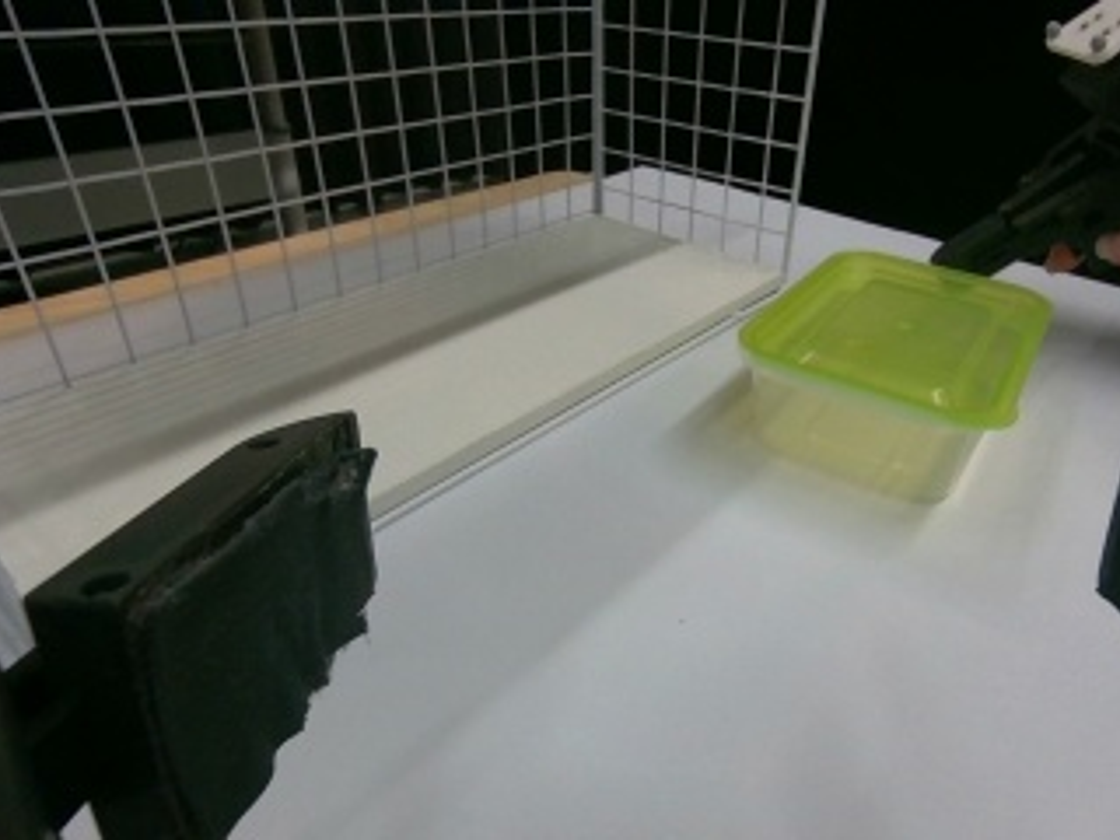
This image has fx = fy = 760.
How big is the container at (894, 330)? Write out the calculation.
Actual size ≈ 11.5 cm
Opposite edges: (746, 322), (1015, 412)
Size in pixels = sqrt((1015 - 746)^2 + (412 - 322)^2) = 284 px
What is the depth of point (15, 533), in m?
0.242
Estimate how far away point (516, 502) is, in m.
0.294
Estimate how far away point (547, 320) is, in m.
0.396
